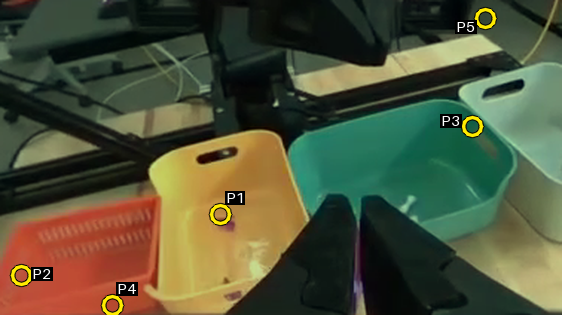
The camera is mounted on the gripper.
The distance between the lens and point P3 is 49.9 cm.
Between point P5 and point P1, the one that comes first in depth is point P1.
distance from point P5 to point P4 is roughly 274.1 cm
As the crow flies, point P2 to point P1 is 20.2 cm.
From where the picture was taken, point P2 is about 49.7 cm away.
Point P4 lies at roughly 45.5 cm from the camera.
